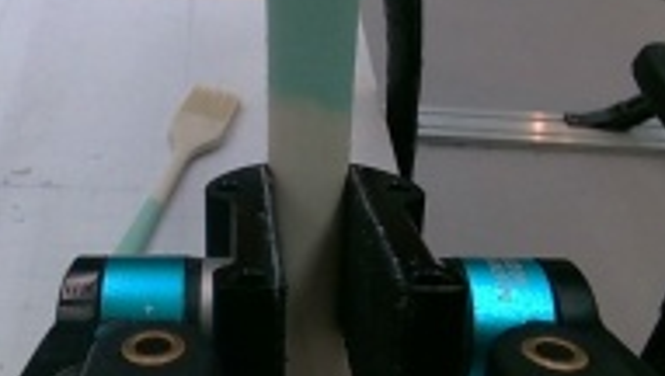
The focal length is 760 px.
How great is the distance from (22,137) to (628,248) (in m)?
1.104

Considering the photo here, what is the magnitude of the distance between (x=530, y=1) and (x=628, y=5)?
22.4 cm

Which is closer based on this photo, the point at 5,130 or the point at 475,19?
the point at 5,130

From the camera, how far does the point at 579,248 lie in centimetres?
127.6

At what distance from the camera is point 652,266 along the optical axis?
127.4 cm

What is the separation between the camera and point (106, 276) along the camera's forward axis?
0.074 meters

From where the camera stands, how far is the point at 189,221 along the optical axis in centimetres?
38.4

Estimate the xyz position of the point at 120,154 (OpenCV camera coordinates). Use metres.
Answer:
(-0.119, -0.018, 0.411)

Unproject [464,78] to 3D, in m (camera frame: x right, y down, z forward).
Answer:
(0.251, -0.214, 1.521)

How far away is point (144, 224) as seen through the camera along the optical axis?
1.230ft

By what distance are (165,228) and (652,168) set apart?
124.5 cm

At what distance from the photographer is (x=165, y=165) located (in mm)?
409

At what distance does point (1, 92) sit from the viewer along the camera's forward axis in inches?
17.00

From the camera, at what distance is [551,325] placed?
0.074m

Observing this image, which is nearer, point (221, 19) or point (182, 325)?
point (182, 325)

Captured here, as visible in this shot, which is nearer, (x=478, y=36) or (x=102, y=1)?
(x=102, y=1)

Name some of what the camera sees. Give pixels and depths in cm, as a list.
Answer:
- small brush (179, 161): 40.8 cm
